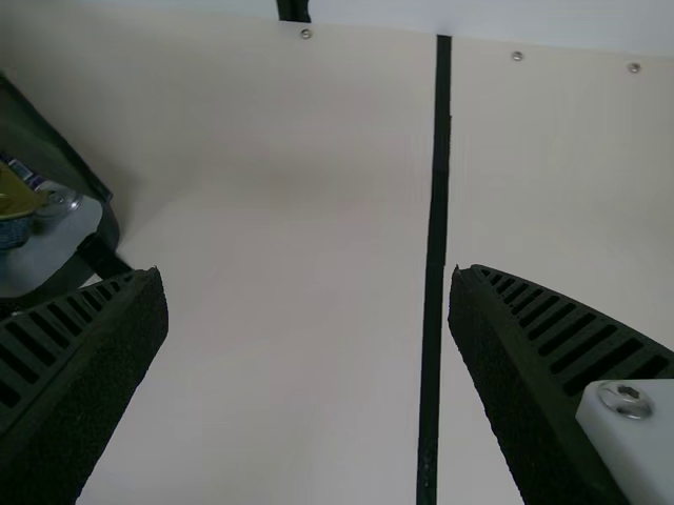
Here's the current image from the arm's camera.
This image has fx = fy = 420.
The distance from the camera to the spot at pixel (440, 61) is 48.8 cm.
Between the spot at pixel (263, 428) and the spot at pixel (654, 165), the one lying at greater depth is the spot at pixel (654, 165).
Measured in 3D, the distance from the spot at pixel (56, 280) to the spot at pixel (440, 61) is 48.1 cm.
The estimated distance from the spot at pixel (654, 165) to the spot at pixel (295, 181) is 39.4 cm.
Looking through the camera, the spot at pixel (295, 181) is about 43.9 cm away.
